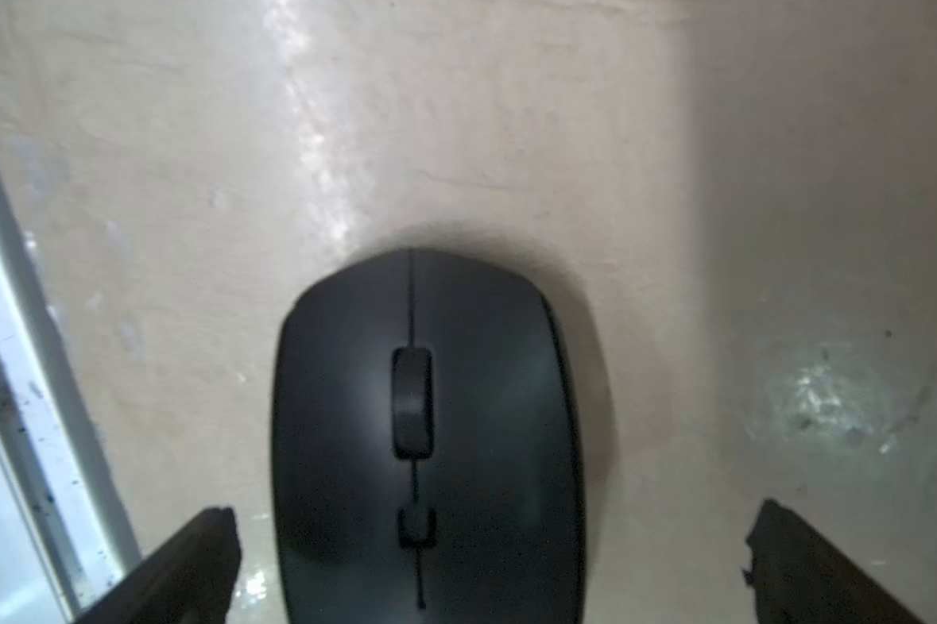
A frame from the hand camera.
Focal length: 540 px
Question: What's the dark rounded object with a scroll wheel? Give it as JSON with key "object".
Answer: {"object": "computer mouse"}

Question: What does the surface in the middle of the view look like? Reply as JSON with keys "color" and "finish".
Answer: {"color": "beige", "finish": "slightly shiny"}

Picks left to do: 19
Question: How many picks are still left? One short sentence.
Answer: There are 19 picks left.

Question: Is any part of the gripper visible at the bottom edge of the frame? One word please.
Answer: Yes

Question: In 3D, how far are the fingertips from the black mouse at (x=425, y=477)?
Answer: Around 1.8 centimeters, I'd say.

